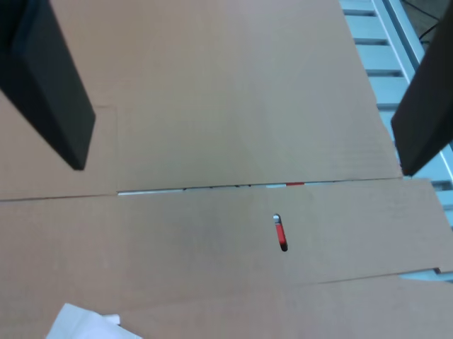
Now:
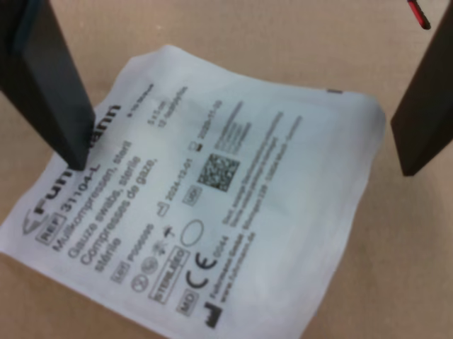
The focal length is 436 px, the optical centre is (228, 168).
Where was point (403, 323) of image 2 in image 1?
out of view
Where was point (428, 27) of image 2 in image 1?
[286, 249]
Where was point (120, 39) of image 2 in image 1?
[81, 277]
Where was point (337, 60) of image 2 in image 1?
[219, 283]
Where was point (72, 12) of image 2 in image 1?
[52, 256]
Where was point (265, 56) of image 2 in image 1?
[173, 284]
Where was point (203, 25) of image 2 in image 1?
[136, 260]
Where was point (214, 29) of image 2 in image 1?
[143, 263]
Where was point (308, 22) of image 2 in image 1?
[205, 252]
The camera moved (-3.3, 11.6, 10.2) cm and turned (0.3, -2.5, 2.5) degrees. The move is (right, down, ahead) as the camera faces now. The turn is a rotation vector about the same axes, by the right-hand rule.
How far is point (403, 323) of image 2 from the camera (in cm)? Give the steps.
In image 1: out of view, so can't triangulate
Estimated depth ≈ 12.1 cm
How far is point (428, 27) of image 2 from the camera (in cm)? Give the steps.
In image 1: (286, 249)
Lens distortion: small
Corrected for the turn = (286, 249) rotated by (-0.3, 2.5, -2.5) degrees = (309, 249)
Shift in y = 249 − 27 = 222 px
Pixels from centre = 249 − 168 = 81 px
Depth = (focal length × move down − pixels from centre × move ahead) / shift = (436 × 11.6 − 81 × 10.2) / 222 = (5057.6 − 826.2) / 222 = 4231.4 / 222 = 19.1 cm
